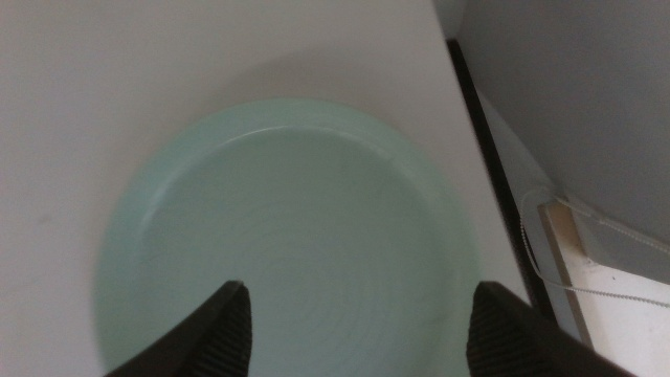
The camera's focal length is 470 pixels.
How far ahead, along the approach direction, is the mint green bowl at (283, 241) from the gripper fingers (cm)?
Answer: ~11.3 cm
What left-right shift would put the TCP in line with the mint green bowl at (283, 241) (cm)?
Answer: 3.2 cm left
